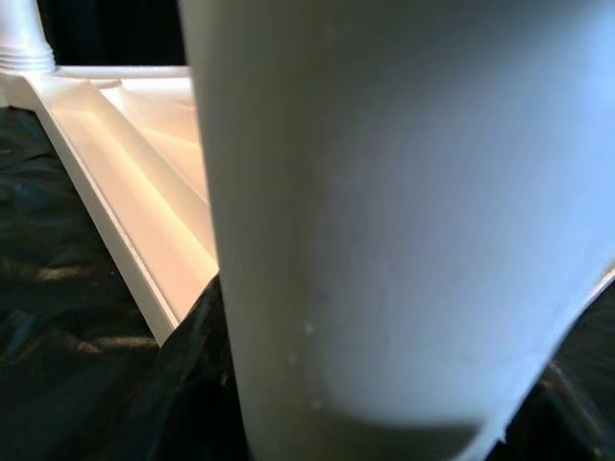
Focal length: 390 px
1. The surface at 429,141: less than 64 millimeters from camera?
Yes.
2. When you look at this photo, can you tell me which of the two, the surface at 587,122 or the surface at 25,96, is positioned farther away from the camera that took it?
The surface at 25,96.
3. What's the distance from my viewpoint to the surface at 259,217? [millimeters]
Approximately 56 millimeters.
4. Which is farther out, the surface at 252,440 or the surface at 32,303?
The surface at 32,303.
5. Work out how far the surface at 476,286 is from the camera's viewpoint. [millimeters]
Approximately 52 millimeters.
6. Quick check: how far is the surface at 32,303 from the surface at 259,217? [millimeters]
Approximately 170 millimeters.
